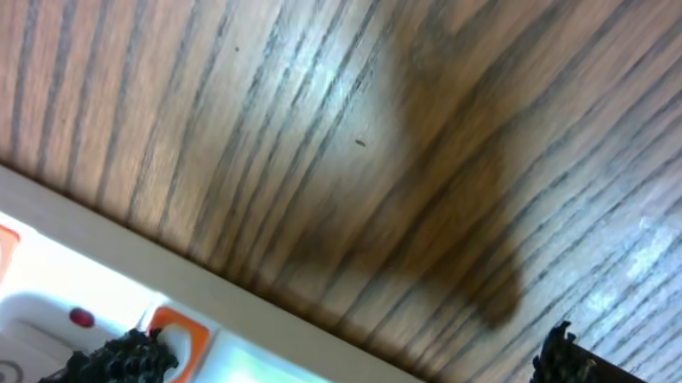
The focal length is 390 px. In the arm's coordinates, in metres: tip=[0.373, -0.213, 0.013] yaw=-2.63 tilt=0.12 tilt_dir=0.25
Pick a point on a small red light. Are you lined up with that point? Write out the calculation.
Small red light: at (81, 316)
Where the gripper would land: (360, 306)
Gap right in the image ≈ -0.070 m
Gap up in the image ≈ 0.006 m, after correcting for the viewing angle (in raw pixels, the point is below the landing spot)
Image right, in the arm's axes = (cos(yaw), sin(yaw)) = (cos(-2.63), sin(-2.63)) = (-0.872, -0.490)
Image up, in the arm's axes = (-sin(yaw), cos(yaw)) = (0.490, -0.872)
Move = gap right × image right + gap up × image up = -0.070 × (-0.872, -0.490) + 0.006 × (0.490, -0.872) = (0.064, 0.029) m
Target = tip + move = (0.373, -0.213) + (0.064, 0.029) = (0.437, -0.184) m
Distance to move = √(0.064² + 0.029²) = 0.070 m
Lined up (within 0.02 m)? 0.070 ≥ 0.02, so no
